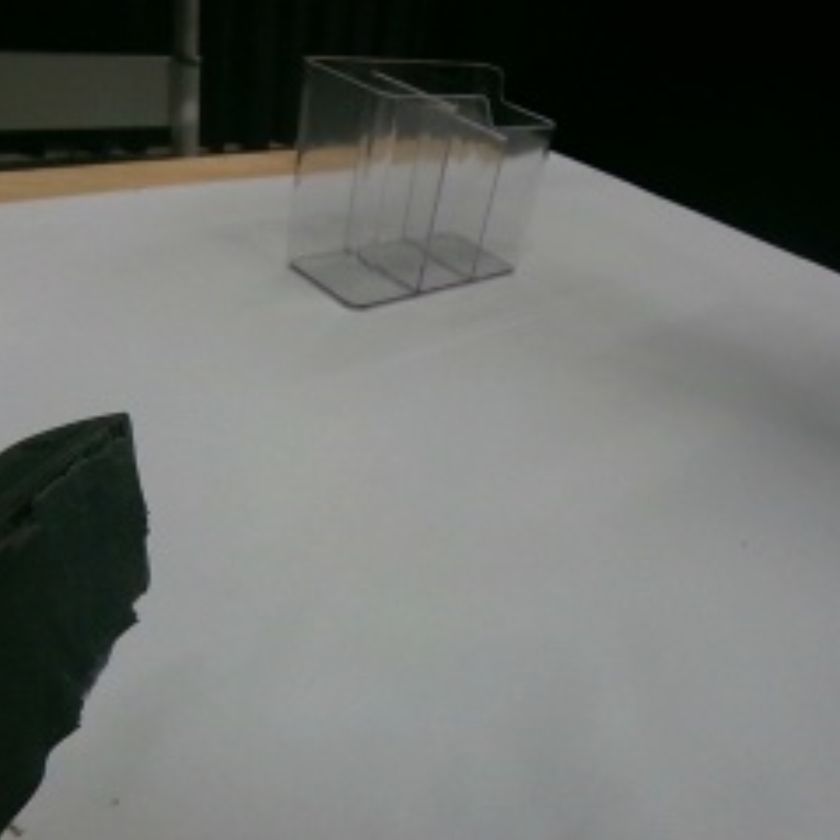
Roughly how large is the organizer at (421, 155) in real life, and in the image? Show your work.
Physical size ≈ 12.3 cm
Edges: (412, 296), (429, 62)
Size in pixels = √((429 − 412)² + (296 − 62)²) = 235 px
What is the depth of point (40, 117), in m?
1.581
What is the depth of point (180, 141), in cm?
175.7
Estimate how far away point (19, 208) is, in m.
0.391
